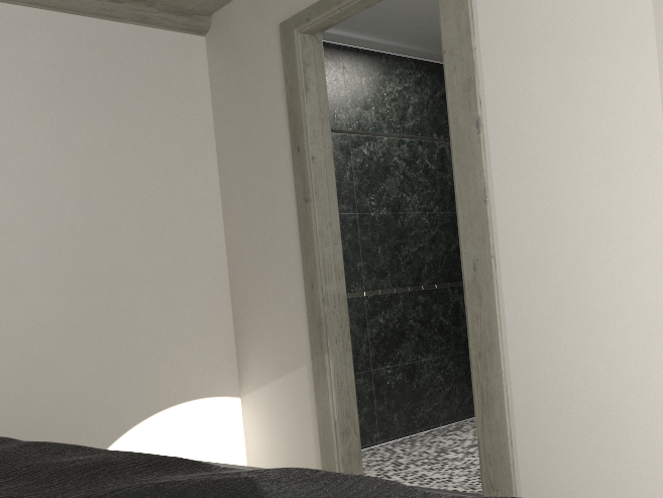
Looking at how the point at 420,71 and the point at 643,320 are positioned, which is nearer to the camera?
the point at 643,320

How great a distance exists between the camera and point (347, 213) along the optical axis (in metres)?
6.14

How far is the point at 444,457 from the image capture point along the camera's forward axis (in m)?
5.47

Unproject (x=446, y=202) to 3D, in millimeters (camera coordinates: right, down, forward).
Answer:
(895, -362, 6834)

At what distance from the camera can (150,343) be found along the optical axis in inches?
200

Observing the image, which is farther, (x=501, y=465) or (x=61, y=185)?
(x=61, y=185)

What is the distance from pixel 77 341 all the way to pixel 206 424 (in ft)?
2.98

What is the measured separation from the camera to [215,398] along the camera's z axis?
5.32 meters

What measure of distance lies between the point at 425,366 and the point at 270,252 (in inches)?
79.6

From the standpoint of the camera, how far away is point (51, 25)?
4909mm

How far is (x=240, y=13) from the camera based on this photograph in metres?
5.11

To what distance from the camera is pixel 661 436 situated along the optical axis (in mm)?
2879

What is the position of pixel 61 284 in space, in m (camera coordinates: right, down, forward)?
(-1.37, 0.19, 4.79)

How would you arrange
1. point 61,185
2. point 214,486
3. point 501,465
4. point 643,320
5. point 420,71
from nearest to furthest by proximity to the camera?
point 214,486 → point 643,320 → point 501,465 → point 61,185 → point 420,71

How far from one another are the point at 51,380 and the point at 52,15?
6.19 ft

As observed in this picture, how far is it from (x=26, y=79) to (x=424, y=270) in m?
3.03

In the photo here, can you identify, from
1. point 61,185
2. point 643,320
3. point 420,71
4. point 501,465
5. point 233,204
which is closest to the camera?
point 643,320

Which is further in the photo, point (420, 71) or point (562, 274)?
point (420, 71)

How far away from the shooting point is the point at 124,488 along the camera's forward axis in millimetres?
1664

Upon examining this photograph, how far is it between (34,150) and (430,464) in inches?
110

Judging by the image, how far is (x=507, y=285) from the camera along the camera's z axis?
3359 mm

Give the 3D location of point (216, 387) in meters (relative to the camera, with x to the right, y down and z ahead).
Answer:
(-0.67, 0.82, 5.33)

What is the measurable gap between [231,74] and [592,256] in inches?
112
